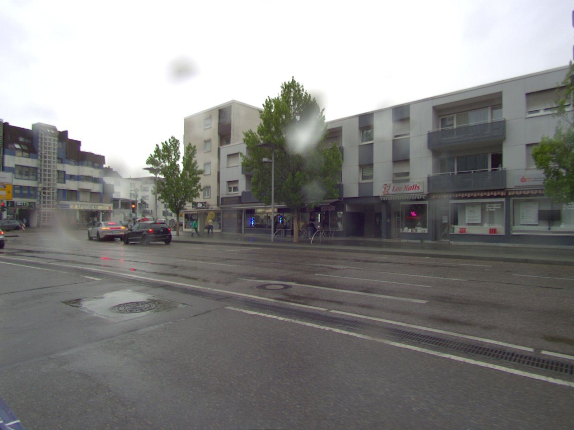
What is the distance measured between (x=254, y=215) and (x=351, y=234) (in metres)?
10.2

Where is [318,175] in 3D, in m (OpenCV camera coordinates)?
(2.10, -2.59, 24.11)

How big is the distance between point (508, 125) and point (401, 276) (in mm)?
15710

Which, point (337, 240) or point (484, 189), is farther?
point (337, 240)

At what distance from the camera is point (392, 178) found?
25.2 metres

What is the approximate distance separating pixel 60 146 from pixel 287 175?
58562mm

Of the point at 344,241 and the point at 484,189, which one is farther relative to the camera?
the point at 344,241

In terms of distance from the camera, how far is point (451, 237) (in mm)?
25139

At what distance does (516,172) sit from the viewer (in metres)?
20.4

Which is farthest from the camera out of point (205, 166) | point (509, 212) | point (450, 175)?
point (205, 166)

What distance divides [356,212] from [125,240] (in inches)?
680

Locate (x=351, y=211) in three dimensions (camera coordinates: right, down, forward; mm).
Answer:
(4991, -289, 28284)

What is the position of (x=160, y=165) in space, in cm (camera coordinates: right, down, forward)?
(-1239, -474, 3438)

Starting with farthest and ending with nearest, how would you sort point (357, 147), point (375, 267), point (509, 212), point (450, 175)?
point (357, 147) > point (450, 175) > point (509, 212) > point (375, 267)

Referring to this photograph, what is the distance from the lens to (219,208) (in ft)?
124

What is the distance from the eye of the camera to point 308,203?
2494cm

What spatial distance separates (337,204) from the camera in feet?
92.5

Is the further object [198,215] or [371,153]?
[198,215]

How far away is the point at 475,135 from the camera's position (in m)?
21.6

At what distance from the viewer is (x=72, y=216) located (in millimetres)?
67426

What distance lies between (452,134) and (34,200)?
2665 inches

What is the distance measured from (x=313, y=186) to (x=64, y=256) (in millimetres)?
14344

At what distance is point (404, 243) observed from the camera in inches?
969
